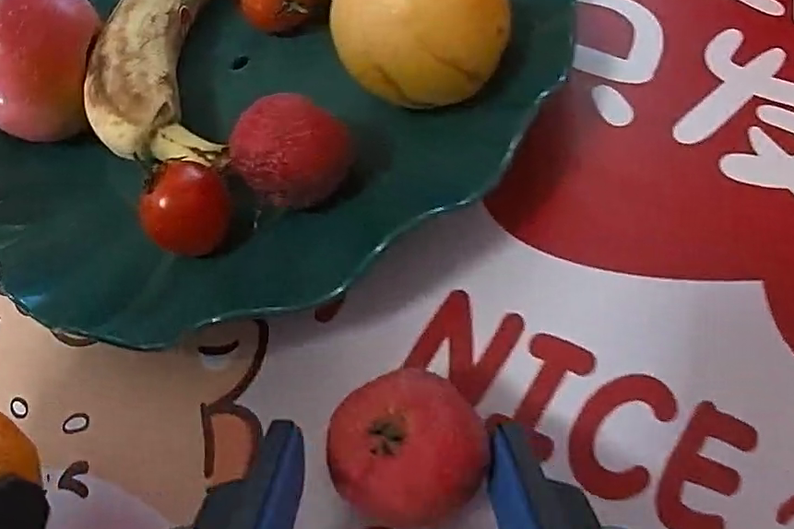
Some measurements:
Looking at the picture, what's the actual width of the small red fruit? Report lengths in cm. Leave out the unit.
3.2
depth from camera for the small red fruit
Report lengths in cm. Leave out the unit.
10.6
